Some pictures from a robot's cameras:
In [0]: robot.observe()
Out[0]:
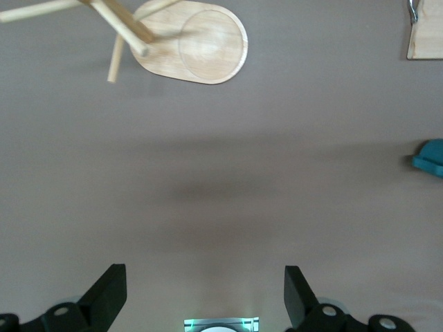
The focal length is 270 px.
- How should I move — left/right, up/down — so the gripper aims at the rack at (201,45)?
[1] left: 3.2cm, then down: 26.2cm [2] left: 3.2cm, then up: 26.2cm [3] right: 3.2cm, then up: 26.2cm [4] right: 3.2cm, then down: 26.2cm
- 2
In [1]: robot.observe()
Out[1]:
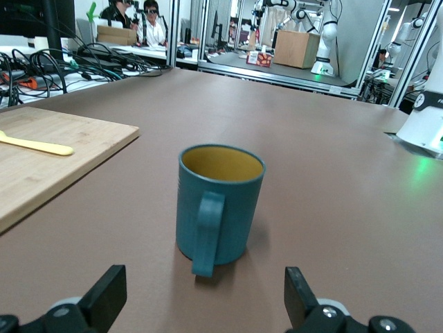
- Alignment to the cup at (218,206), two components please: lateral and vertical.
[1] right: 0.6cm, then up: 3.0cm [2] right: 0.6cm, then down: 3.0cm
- 1
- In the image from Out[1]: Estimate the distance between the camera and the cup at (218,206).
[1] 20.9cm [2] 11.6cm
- 1
